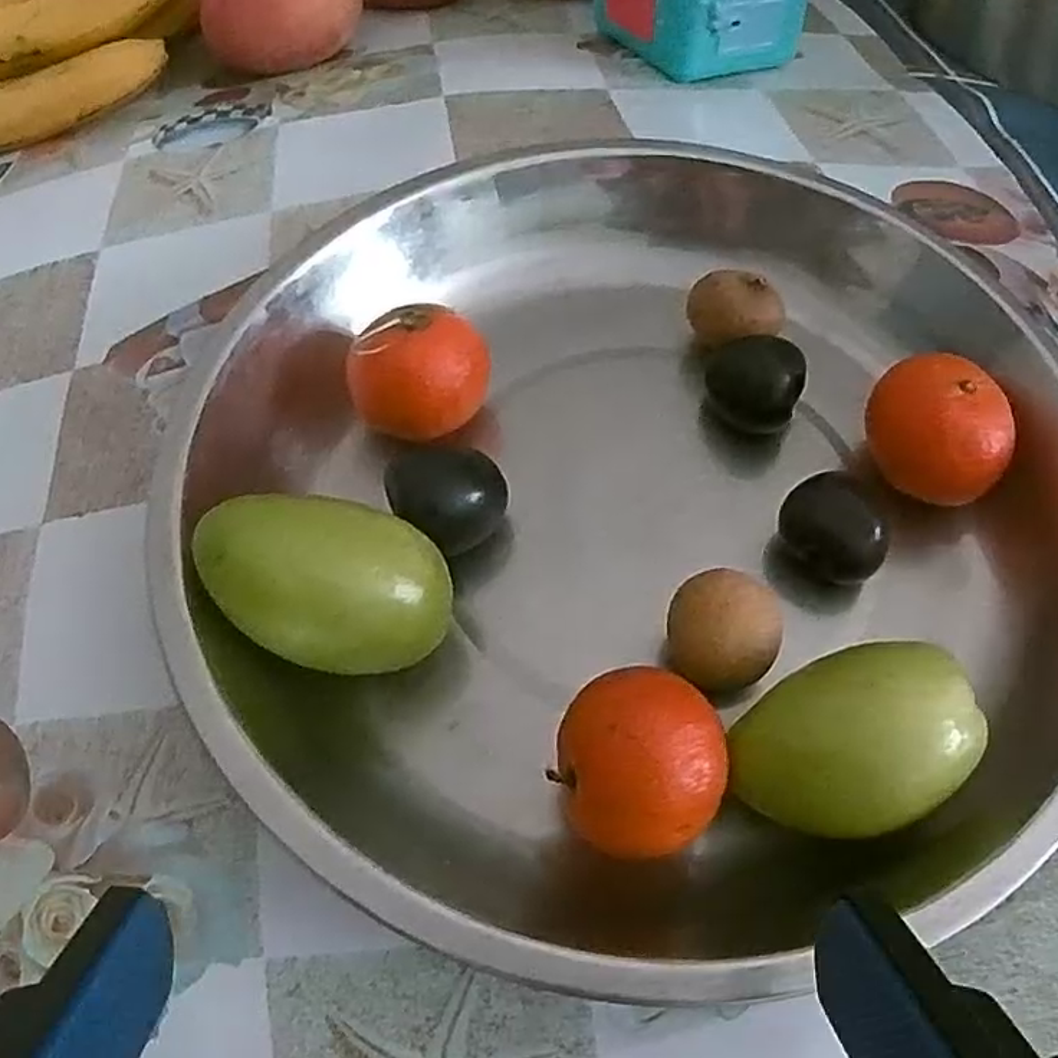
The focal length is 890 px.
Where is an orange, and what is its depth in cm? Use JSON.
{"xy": [638, 743], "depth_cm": 15.9}
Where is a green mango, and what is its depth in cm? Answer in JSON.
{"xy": [870, 736], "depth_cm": 15.6}
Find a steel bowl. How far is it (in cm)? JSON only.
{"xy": [407, 788], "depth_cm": 18.7}
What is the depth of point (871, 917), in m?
0.099
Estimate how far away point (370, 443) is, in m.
0.229
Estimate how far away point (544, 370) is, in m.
0.238
